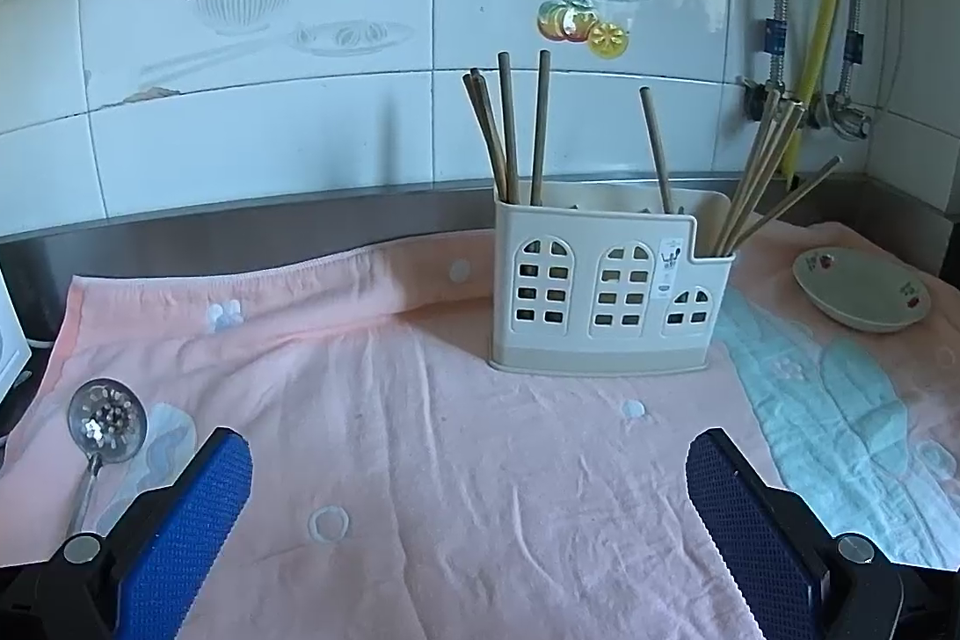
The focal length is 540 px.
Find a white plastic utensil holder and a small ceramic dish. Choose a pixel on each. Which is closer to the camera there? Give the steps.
White plastic utensil holder: at (609, 298), depth ≈ 40.2 cm
Small ceramic dish: at (861, 294), depth ≈ 52.9 cm
Comparison: 40.2 < 52.9
Answer: white plastic utensil holder
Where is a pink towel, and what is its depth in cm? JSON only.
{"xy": [464, 592], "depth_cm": 25.6}
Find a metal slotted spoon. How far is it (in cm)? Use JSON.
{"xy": [105, 425], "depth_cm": 31.5}
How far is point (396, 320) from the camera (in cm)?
49.8
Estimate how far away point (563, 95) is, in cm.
50.5
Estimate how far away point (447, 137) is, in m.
0.50
